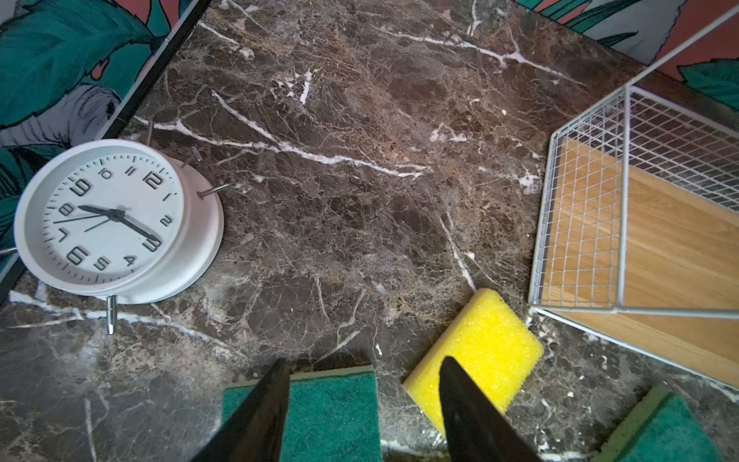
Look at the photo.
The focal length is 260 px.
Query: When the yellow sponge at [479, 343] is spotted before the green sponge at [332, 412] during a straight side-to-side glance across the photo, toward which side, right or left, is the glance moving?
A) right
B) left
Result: B) left
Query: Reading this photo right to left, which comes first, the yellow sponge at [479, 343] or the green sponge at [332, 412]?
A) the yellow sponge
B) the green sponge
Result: A) the yellow sponge
